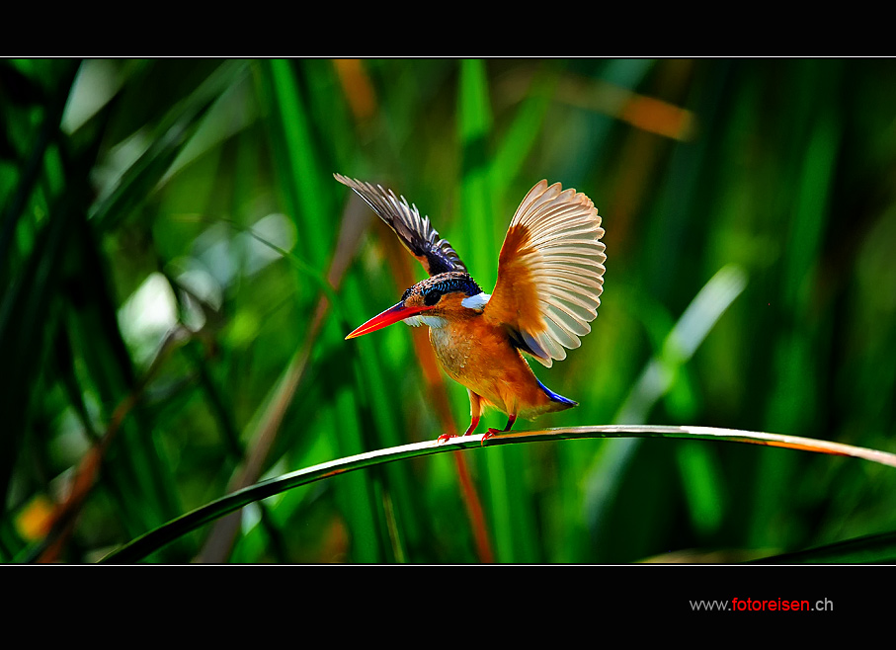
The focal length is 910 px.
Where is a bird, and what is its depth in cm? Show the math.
Pixel: (515, 301)
Edge pixels: (337, 173), (576, 404)
Size in the image = √((576 - 337)² + (404 - 173)²) = 332 px
Real size ≈ 13.3 cm
Distance from the camera = focal length · real size / size in the image = 910 · 13.3 / 332 = 36.5 cm
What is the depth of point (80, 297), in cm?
46.2
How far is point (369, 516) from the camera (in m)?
0.441
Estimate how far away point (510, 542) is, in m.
0.480
